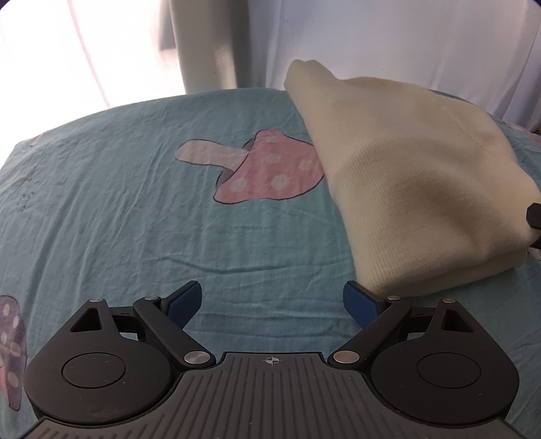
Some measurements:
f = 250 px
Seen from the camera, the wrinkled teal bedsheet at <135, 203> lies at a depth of 21.6 cm.
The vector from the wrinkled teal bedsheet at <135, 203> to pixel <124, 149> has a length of 10.5 cm.
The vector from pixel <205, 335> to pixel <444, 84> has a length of 60.0 cm.
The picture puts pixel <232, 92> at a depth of 31.8 cm.
